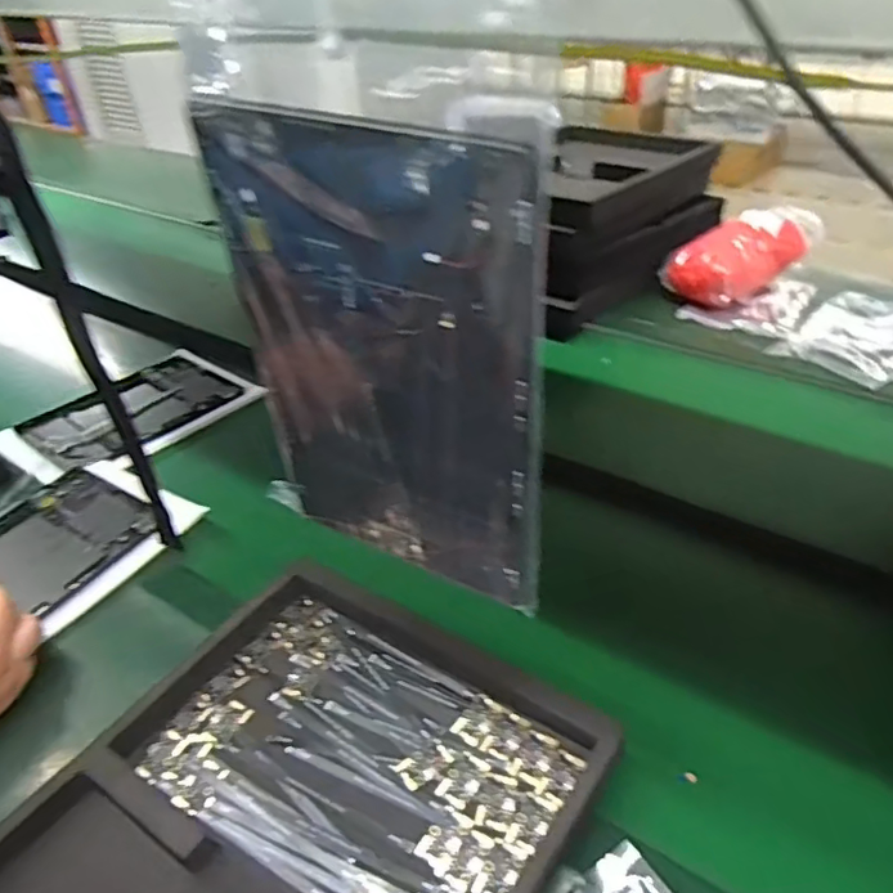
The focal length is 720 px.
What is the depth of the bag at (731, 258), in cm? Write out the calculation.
Endpoints: (676, 296), (814, 213)
Actual span ≈ 23.2 cm
Span in pixels = √((814 - 676)² + (296 - 213)²) = 161 px
Distance = focal length · actual span / span in pixels = 720 · 23.2 / 161 = 103.8 cm
